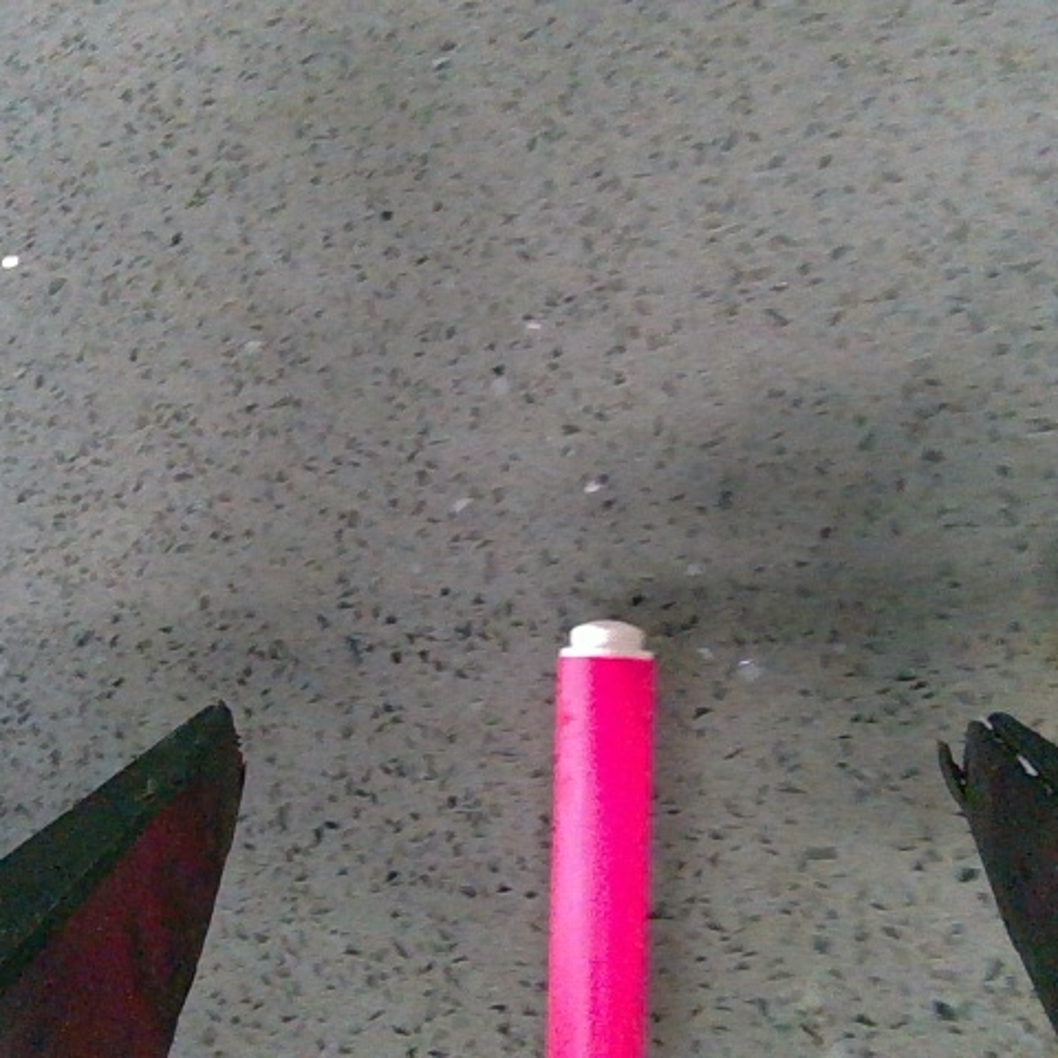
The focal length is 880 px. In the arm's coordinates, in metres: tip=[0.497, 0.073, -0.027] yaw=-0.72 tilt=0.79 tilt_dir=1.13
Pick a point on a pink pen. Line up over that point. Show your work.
Pink pen: pixel (602, 827)
Where the gripper would land: (625, 739)
Offset right in the picture ~ -0.003 m
Offset up in the picture ~ -0.013 m
Picture right, in the arm's axes = (cos(yaw), sin(yaw)) = (cos(-0.72), sin(-0.72)) = (0.752, -0.659)
Picture up, in the arm's axes = (-sin(yaw), cos(yaw)) = (0.659, 0.752)
Move = offset right * picture right + offset up * picture up = -0.003 * (0.752, -0.659) + (-0.013) * (0.659, 0.752) = (-0.011, -0.008) m
Target = tip + move = (0.497, 0.073) + (-0.011, -0.008) = (0.486, 0.065) m
Distance to move = sqrt((-0.011)**2 + (-0.008)**2) = 0.014 m
Already lined up (within 0.02 m)? 0.014 < 0.02, so yes
